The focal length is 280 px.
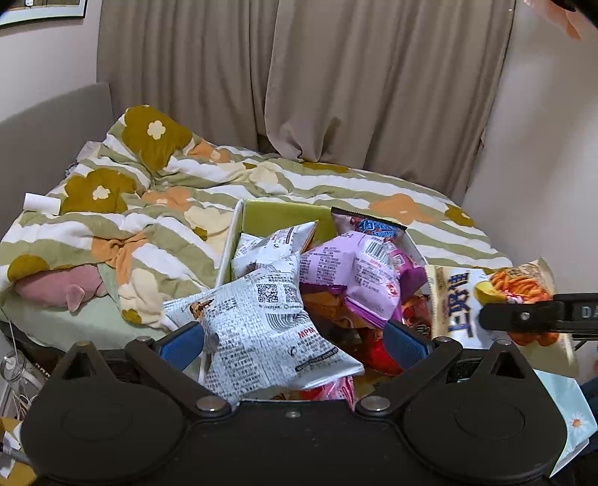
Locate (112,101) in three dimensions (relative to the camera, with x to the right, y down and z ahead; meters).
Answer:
(-0.974, -0.858, 1.082)

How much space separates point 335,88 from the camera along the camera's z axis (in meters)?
1.108

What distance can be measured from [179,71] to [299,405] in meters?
1.506

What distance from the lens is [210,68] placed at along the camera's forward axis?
3.524 feet

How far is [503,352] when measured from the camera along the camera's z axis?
7.5cm

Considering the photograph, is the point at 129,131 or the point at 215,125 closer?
the point at 129,131

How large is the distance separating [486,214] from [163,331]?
155.9 centimetres

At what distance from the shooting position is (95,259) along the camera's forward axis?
579 millimetres

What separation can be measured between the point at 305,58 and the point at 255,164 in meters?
0.566

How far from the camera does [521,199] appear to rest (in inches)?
38.48

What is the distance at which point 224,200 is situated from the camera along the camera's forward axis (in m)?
0.933

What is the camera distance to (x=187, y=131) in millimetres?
998

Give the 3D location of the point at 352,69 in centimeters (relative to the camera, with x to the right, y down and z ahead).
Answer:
(27.2, -87.8, 104.5)

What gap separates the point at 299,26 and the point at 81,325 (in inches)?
54.03

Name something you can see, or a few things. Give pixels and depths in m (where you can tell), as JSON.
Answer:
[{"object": "green-lined box", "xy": [277, 217], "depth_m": 0.387}, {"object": "floral striped quilt", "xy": [336, 187], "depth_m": 1.116}, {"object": "grey newsprint-pattern bag", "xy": [262, 322], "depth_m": 0.156}, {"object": "pink plush", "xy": [60, 288], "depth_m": 0.507}, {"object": "white roll", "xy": [41, 204]}, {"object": "purple bag", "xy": [355, 269], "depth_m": 0.214}]

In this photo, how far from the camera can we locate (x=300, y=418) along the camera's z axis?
5.7 cm

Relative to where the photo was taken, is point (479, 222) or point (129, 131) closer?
point (129, 131)

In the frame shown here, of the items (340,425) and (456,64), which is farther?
(456,64)
